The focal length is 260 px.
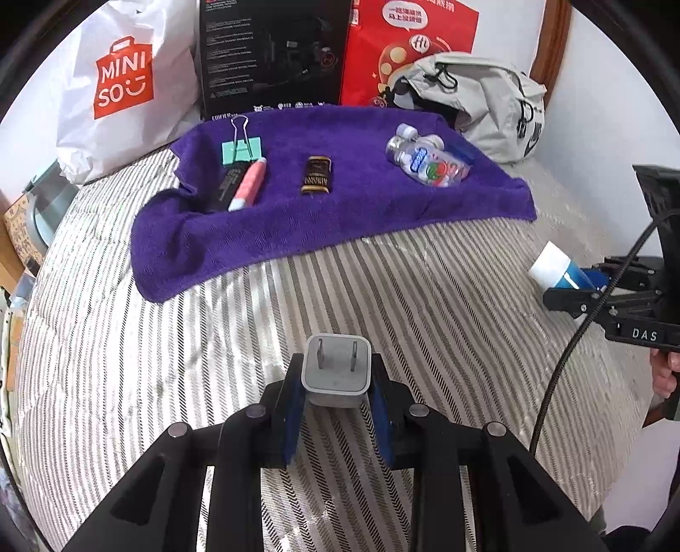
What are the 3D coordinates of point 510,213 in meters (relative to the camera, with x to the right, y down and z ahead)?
(0.190, -0.088, 0.228)

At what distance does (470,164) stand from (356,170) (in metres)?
0.131

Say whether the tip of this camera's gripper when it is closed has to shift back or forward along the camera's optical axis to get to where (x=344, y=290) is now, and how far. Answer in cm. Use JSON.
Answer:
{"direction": "forward", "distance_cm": 3.5}

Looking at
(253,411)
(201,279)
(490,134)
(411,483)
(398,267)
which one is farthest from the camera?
(490,134)

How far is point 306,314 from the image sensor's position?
15.4 centimetres

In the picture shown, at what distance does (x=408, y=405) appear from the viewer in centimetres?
8.3

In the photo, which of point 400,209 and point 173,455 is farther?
point 400,209

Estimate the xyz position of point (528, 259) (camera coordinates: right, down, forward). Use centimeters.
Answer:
(19.0, -3.4, 20.5)

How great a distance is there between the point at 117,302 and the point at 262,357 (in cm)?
12.5

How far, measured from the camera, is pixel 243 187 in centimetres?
18.7

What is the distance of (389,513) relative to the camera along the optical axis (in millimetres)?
93

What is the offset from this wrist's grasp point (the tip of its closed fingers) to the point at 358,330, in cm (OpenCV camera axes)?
(1.3, -1.3, 2.0)

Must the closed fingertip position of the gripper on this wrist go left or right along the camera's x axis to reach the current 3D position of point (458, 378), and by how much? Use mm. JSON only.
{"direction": "right", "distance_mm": 73}

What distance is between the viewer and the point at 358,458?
0.110m

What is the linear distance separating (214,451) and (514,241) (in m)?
0.287

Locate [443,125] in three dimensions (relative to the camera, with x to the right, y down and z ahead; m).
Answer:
(0.154, -0.243, 0.294)

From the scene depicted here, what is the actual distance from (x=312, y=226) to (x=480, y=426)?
0.163 meters

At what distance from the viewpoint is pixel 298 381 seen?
96 millimetres

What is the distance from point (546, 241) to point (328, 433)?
11.98 inches

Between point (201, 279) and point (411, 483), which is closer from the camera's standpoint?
point (411, 483)

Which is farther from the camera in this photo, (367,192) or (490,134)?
(490,134)

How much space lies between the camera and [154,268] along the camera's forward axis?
132 millimetres

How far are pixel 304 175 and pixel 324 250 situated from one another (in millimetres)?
82

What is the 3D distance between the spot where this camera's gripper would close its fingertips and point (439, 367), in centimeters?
6.3

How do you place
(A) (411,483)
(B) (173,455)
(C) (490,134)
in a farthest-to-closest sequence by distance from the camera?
(C) (490,134)
(A) (411,483)
(B) (173,455)

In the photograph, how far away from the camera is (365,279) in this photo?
0.563ft

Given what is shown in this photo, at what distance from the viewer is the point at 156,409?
111 mm
